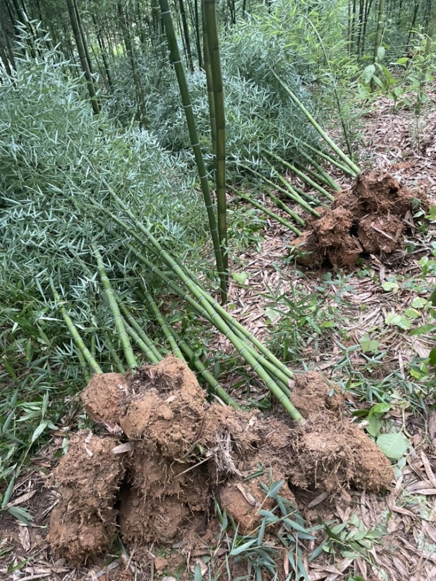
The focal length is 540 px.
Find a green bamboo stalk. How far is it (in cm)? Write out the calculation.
Pixel: (219, 319)
Edge pixels: (113, 194), (303, 421)
Apparent size = sqrt((303 - 113)**2 + (421 - 194)**2) = 296 px
Actual size ~ 130.0 cm
Depth = focal length * actual size / apparent size = 540 * 130.0 / 296 = 237.2 cm
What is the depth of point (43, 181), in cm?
307.3
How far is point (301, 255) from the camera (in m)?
3.242
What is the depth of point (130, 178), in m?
3.239
